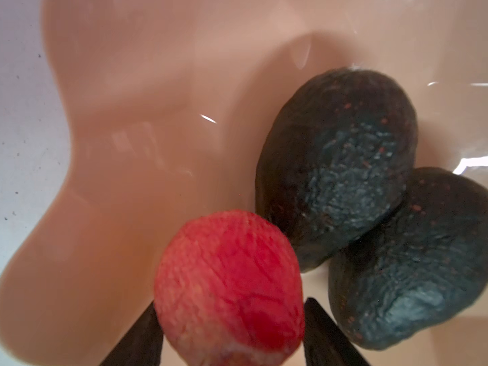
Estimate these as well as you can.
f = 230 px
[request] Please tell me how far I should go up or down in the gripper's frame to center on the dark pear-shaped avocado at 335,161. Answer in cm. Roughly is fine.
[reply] 6 centimeters up
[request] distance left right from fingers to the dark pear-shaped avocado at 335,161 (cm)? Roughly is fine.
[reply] 4 centimeters to the right
